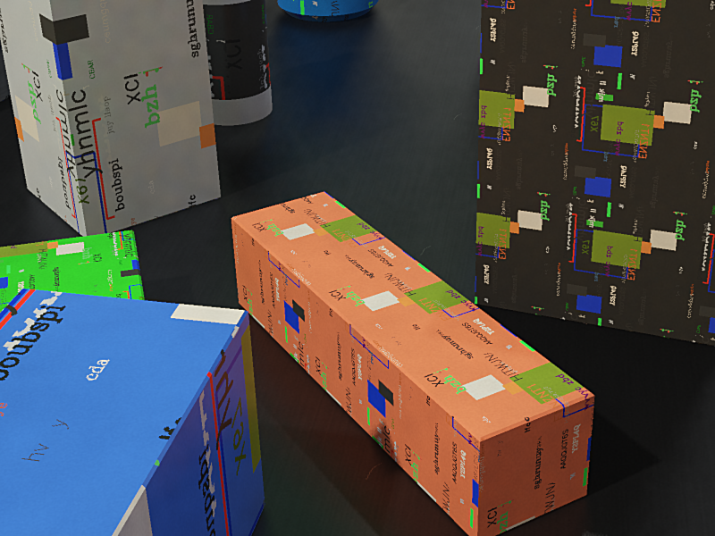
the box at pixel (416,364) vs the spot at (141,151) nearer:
the box at pixel (416,364)
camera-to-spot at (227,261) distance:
53 cm
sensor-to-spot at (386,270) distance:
44 cm
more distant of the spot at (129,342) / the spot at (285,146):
the spot at (285,146)
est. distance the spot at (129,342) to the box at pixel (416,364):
10 cm
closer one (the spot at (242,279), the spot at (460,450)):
the spot at (460,450)
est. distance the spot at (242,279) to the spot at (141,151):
10 cm
